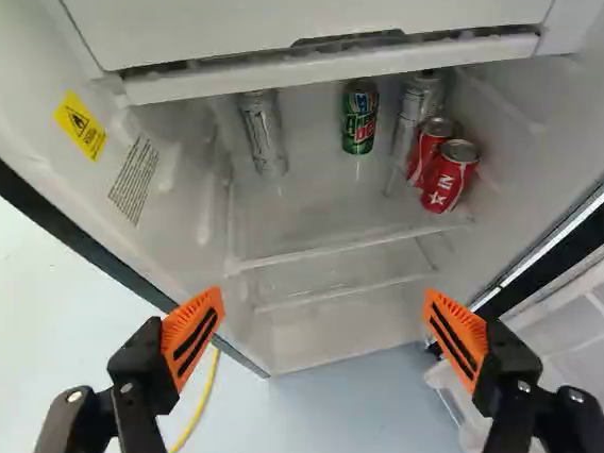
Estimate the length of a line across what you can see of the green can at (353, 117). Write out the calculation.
True size ~ 6.4 cm
Endpoints: (341, 117), (376, 117)
Apparent size = 376 - 341 = 35 px
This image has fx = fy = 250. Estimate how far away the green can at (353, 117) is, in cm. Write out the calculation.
Distance = focal length * true size / apparent size = 250 * 6.4 / 35 = 45.7 cm
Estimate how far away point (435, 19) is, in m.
0.180
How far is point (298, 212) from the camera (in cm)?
63.1
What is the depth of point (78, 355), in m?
0.657
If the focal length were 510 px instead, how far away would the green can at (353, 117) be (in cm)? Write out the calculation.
Distance = focal length * true size / apparent size = 510 * 6.4 / 35 = 93.3 cm
